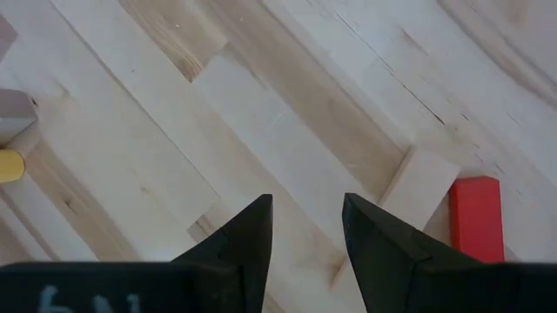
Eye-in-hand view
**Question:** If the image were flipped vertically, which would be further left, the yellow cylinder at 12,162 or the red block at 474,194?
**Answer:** The yellow cylinder

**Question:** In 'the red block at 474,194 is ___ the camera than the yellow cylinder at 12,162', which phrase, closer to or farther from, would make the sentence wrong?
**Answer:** Farther from

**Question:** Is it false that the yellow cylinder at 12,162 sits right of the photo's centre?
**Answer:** Yes

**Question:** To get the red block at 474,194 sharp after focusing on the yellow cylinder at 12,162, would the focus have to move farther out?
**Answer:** No

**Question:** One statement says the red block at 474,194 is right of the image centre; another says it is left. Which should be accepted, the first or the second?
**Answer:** The first

